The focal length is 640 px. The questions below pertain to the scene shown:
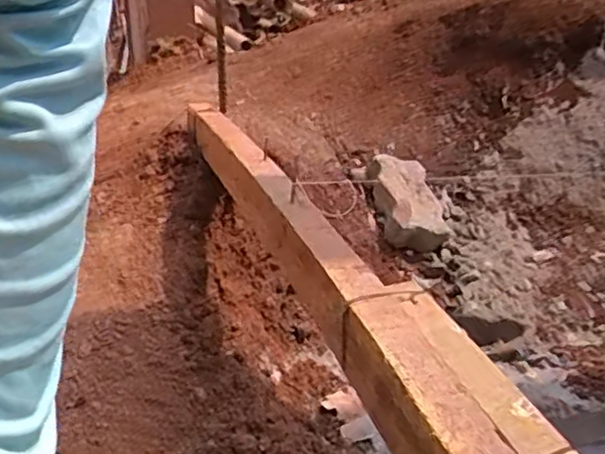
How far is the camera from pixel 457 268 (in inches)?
45.43

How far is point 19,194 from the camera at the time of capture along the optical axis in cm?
23.0

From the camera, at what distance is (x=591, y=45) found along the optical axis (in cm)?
140.3

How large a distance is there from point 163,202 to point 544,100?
2.871 ft

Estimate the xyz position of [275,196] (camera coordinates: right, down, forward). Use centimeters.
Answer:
(-2.8, -3.1, 65.9)

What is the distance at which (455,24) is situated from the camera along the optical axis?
163.3cm

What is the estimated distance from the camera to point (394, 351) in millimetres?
415

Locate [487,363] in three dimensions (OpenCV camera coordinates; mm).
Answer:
(118, 87, 408)

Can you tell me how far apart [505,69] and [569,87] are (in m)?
0.155

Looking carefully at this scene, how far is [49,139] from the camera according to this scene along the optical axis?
0.228 m

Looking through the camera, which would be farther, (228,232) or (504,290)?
(504,290)

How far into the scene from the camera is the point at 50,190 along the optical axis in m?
0.236

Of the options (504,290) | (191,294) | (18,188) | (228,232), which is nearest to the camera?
(18,188)

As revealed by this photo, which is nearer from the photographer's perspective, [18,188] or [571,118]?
[18,188]

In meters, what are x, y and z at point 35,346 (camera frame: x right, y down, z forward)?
(-0.107, 0.048, 0.256)

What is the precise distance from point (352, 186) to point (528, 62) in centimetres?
54.5

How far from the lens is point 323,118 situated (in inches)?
60.28

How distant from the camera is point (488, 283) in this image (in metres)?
1.152

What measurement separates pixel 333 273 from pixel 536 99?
3.439ft

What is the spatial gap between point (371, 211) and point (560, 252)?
0.364 meters

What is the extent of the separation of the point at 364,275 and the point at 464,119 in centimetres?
105.1

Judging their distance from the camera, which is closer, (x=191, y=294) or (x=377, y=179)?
(x=191, y=294)

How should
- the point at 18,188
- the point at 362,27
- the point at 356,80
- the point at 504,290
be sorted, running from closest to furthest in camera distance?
the point at 18,188 → the point at 504,290 → the point at 356,80 → the point at 362,27
